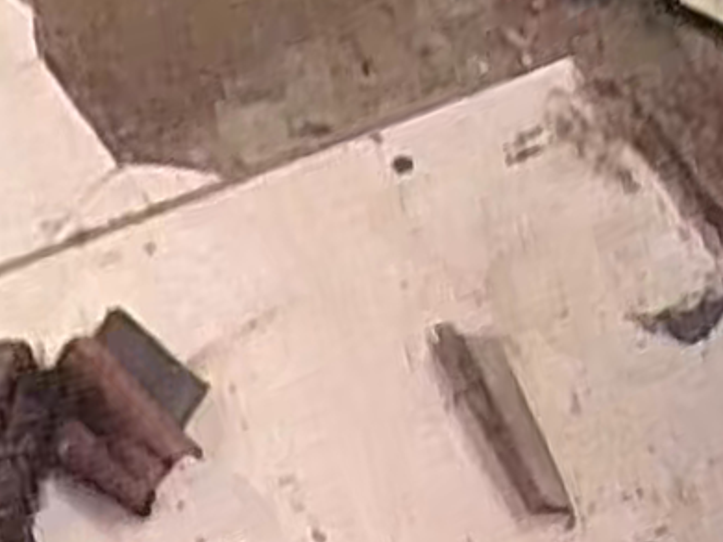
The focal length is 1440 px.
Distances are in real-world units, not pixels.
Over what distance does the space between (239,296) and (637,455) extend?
23.3 centimetres

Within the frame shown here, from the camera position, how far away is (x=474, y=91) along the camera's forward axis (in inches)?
34.91

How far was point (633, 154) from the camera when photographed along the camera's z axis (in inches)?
32.60

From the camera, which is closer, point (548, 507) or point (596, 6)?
point (548, 507)

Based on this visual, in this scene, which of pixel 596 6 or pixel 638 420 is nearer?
pixel 638 420

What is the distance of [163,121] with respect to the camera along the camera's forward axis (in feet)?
2.865

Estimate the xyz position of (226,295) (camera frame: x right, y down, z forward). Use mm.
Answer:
(-73, 13, 791)

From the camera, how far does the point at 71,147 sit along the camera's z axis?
0.862m

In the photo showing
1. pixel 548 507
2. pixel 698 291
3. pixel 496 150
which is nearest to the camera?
pixel 548 507

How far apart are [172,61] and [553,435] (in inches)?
13.65

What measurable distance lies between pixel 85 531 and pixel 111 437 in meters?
0.048

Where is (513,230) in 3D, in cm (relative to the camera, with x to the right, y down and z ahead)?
(8.5, -2.3, 80.6)

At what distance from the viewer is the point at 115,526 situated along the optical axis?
27.88 inches

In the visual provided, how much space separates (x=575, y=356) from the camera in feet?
2.461

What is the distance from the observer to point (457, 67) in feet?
2.959

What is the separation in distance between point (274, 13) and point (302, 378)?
0.273m

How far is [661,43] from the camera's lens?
0.901 metres

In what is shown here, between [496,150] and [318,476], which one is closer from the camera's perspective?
[318,476]

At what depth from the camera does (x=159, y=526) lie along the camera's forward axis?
707 mm

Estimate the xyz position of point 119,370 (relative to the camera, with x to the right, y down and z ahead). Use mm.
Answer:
(-121, 50, 732)

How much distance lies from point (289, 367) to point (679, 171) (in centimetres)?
25.1

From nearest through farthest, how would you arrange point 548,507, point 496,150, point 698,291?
point 548,507 < point 698,291 < point 496,150

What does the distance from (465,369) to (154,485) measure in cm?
16.6
